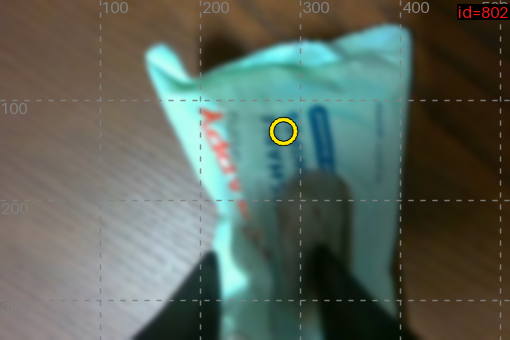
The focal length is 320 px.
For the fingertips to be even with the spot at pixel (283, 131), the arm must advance 7 millimeters.
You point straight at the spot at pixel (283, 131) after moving 6 millimeters right and 43 millimeters up.
